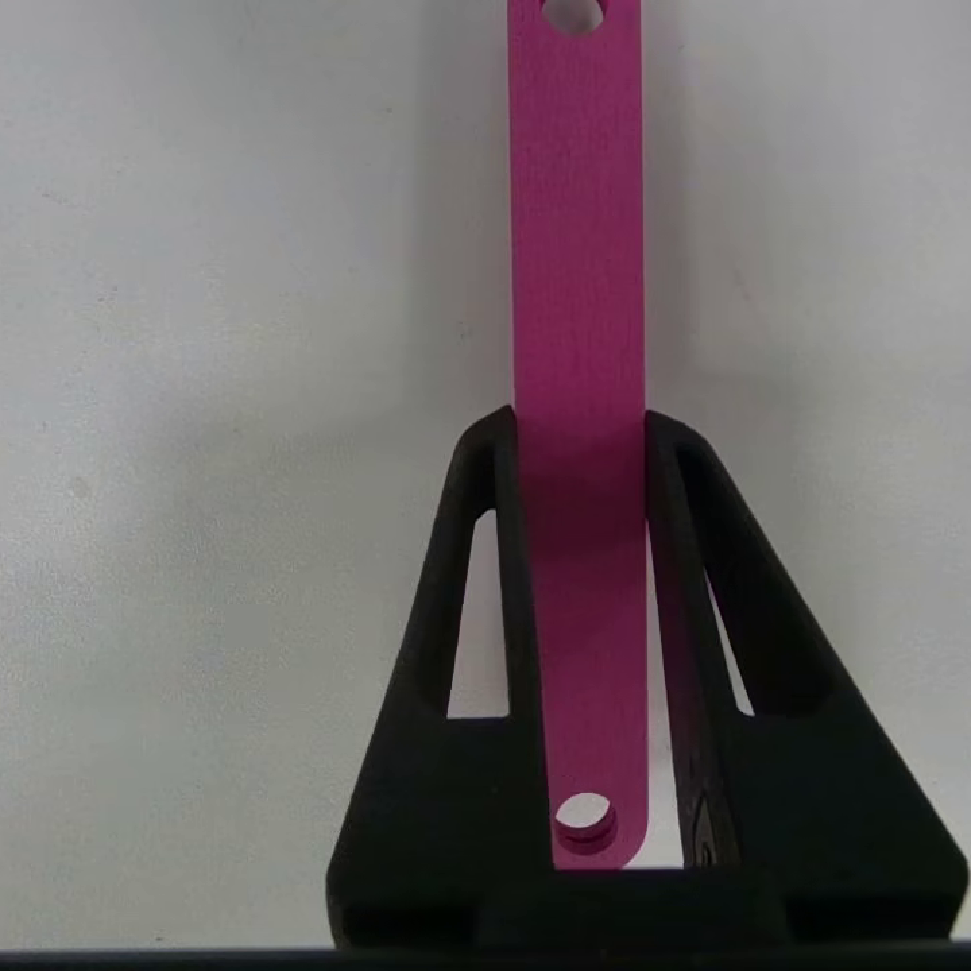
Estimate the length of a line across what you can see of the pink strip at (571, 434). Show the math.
Real span ~ 1.7 cm
Edges: (517, 435), (644, 434)
Apparent span = sqrt((644 - 517)**2 + (435 - 434)**2) = 127 px
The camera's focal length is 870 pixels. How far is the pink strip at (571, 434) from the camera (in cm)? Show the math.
Distance = focal length * real span / apparent span = 870 * 1.7 / 127 = 11.6 cm
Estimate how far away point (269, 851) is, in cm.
14.2
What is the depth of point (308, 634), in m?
0.137
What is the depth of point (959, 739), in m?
0.148
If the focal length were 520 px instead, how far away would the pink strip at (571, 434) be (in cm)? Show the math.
Distance = focal length * real span / apparent span = 520 * 1.7 / 127 = 7.0 cm
